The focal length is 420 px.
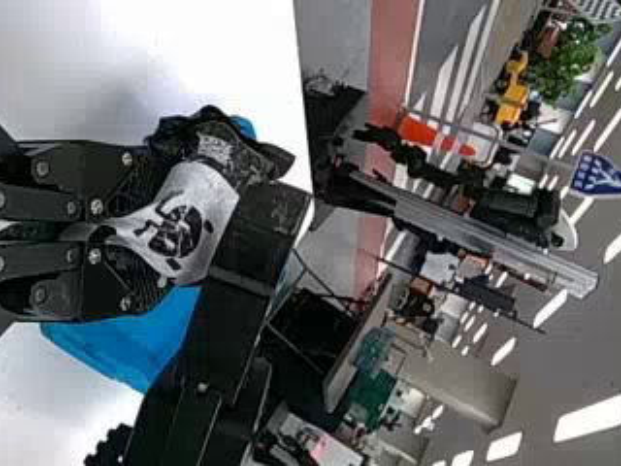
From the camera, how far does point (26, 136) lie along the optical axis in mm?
290

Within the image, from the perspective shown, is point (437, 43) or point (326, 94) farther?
point (437, 43)

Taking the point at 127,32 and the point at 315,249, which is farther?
the point at 315,249

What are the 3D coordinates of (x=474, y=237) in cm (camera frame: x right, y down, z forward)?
(70.8, 2.0, 180.9)

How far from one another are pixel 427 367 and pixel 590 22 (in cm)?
851.2

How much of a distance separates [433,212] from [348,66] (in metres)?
1.12

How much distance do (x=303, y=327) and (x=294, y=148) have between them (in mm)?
2304

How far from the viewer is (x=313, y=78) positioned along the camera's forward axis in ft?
6.75

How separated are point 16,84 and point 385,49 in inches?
119.20

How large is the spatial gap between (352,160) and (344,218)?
1.71 metres

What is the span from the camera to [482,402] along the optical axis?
5.92m

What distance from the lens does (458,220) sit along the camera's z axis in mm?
1848

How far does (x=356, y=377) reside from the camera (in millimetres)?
3063

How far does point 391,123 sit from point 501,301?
3.18m

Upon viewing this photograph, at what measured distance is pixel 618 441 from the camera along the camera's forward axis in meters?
3.20

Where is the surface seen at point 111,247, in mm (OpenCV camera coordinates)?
(-79, 6, 166)

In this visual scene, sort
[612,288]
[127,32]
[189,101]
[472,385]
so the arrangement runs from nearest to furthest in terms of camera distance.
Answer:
[127,32]
[189,101]
[612,288]
[472,385]

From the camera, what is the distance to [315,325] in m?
2.81

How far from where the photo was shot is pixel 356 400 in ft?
10.31

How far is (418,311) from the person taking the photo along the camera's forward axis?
28.271 ft

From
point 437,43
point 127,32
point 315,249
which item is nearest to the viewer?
point 127,32

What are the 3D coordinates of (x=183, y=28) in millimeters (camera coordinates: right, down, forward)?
(-112, -181, 367)
